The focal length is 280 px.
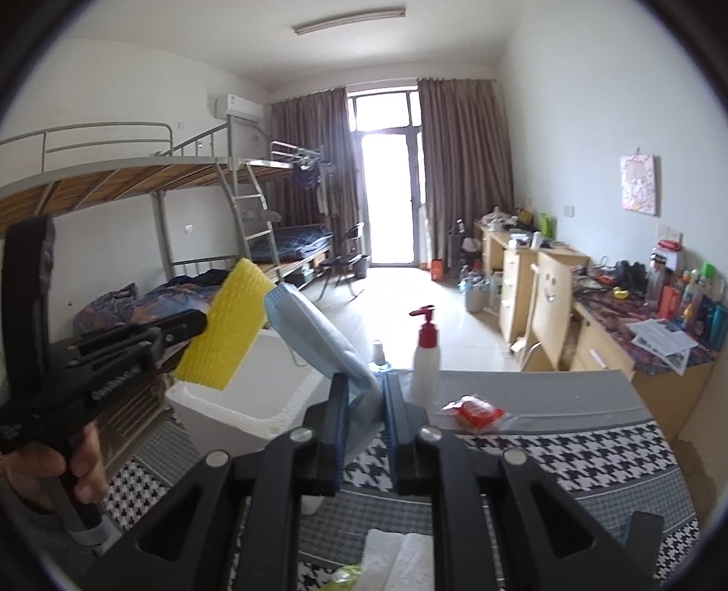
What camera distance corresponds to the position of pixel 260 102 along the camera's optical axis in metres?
3.078

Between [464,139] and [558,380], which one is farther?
[464,139]

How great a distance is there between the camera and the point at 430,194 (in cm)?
336.1

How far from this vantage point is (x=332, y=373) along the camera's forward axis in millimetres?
124

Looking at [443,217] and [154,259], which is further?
[443,217]

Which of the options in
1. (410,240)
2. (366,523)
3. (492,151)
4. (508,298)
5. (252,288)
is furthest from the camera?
(410,240)

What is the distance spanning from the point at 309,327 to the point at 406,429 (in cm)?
7.1

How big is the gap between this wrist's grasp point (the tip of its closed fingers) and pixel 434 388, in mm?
253

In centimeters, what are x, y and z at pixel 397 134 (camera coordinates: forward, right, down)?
(327.6, 45.2, -240.6)

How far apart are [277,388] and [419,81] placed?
158.54 inches

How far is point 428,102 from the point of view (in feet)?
9.351

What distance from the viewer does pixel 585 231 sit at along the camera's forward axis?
1.425m

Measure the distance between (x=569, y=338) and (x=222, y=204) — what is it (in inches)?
136.82

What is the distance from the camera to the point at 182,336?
0.169 m

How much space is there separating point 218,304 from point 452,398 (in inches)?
15.94

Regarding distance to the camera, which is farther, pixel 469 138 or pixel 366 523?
pixel 469 138

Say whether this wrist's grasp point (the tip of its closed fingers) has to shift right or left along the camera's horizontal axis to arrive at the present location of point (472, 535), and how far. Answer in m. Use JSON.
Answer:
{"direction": "right", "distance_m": 0.020}

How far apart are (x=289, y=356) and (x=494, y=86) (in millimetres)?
4164

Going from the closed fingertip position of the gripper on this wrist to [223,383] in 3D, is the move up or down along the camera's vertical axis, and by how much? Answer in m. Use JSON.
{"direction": "down", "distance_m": 0.028}

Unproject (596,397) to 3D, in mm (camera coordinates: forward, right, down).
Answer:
(376, 443, 167)

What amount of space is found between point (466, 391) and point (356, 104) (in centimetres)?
412.8

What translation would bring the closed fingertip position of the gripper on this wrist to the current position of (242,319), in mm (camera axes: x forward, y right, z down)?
(89, -103, -28)

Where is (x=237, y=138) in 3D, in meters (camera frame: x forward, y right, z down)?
(2.878, -1.671, -2.251)

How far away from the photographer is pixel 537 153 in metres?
2.049

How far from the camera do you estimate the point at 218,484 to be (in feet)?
0.167

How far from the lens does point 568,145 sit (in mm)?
1397

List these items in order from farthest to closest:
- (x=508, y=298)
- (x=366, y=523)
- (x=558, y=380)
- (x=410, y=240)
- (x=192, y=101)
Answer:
(x=410, y=240), (x=192, y=101), (x=508, y=298), (x=558, y=380), (x=366, y=523)
